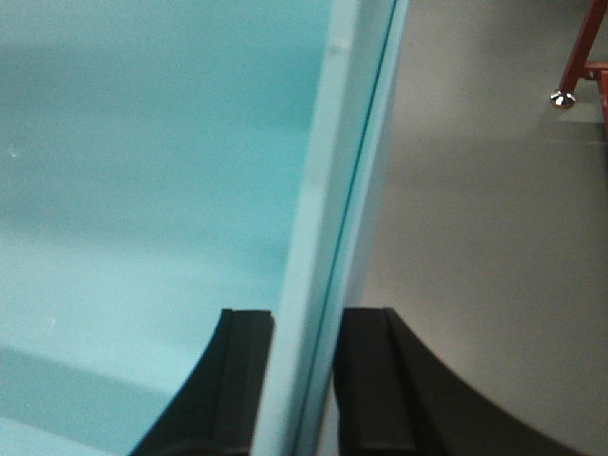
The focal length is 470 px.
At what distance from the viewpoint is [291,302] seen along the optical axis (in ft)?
0.338

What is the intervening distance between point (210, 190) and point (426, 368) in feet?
0.535

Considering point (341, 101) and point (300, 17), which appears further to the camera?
point (300, 17)

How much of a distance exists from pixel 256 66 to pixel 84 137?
0.294 feet

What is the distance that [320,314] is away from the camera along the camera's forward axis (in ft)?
0.348

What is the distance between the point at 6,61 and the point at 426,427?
240 millimetres

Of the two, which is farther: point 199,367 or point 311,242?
point 311,242

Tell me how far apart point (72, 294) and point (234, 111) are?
118 millimetres

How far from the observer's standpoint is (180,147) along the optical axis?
23.0 cm

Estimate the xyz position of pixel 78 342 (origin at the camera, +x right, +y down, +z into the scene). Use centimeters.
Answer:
(-10.9, 6.3, 22.9)

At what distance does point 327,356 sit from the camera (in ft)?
0.337

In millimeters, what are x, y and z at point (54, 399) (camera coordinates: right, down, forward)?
(-121, 91, 230)

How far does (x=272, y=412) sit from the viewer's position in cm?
9.8

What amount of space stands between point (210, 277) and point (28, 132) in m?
0.115

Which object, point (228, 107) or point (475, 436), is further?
point (228, 107)

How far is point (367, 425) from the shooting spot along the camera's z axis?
78 millimetres

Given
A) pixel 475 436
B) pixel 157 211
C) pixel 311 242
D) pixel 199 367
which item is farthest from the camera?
pixel 157 211

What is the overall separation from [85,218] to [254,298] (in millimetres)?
89

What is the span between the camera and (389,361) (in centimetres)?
9.3

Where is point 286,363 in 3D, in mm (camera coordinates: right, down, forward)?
(-4, 31, 98)

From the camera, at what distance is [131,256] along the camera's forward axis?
224 millimetres

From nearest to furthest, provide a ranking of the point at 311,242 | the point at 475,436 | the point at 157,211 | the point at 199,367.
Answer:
the point at 475,436 < the point at 199,367 < the point at 311,242 < the point at 157,211

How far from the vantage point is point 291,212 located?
0.240 metres
